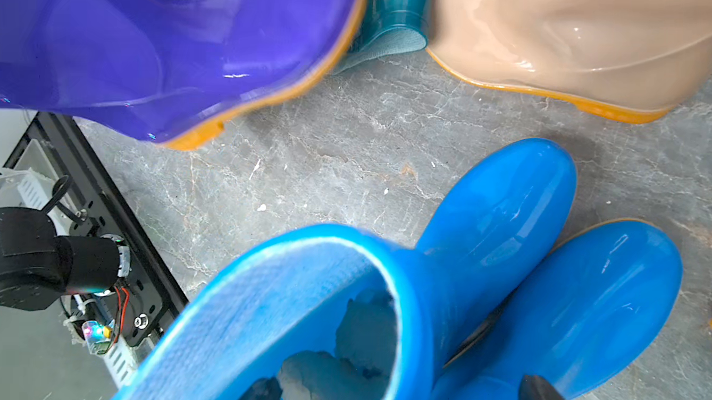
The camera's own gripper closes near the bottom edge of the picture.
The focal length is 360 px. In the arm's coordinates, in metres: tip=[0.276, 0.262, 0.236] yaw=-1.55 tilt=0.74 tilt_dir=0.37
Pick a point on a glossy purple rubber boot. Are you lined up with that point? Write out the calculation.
Glossy purple rubber boot: pixel (47, 20)
Where the gripper would land if lowered vertically: (479, 314)
Offset right in the image ≈ -0.205 m
Offset up in the image ≈ 0.153 m
Image right, in the arm's axes = (cos(yaw), sin(yaw)) = (cos(-1.55), sin(-1.55)) = (0.021, -1.000)
Image up, in the arm's axes = (-sin(yaw), cos(yaw)) = (1.000, 0.021)
Move = offset right × image right + offset up × image up = -0.205 × (0.021, -1.000) + 0.153 × (1.000, 0.021) = (0.149, 0.208) m
New position = tip + move = (0.276, 0.262) + (0.149, 0.208) = (0.425, 0.470) m
Distance to move = √(0.149² + 0.208²) = 0.256 m
Lined up (within 0.02 m)? 0.256 ≥ 0.02, so no
